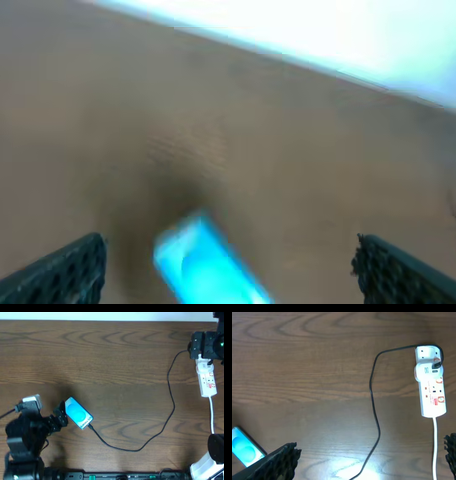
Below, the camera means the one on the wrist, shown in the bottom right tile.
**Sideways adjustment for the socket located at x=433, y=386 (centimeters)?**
19 cm right, approximately.

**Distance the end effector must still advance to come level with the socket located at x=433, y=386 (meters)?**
0.33 m ahead.

